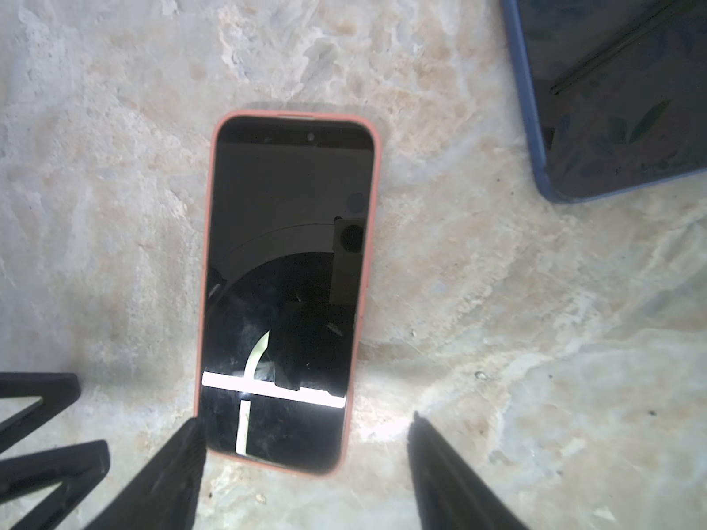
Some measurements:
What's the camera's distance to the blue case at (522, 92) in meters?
0.131 m
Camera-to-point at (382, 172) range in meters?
0.136 m
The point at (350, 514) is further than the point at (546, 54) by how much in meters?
0.020 m
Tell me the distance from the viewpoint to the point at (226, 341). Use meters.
0.134 m
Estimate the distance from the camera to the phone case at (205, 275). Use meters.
0.132 m
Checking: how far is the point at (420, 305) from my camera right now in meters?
0.140 m
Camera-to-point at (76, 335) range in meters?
0.139 m
